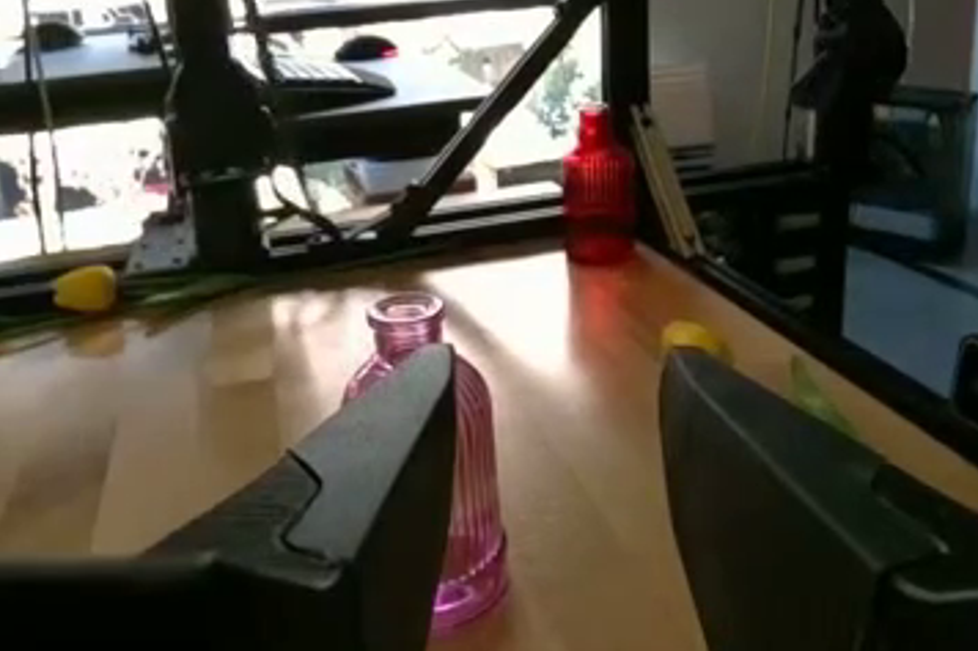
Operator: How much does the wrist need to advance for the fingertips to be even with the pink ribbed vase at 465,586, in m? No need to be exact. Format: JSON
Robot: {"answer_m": 0.19}
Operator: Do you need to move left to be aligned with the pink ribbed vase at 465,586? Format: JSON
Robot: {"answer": true}
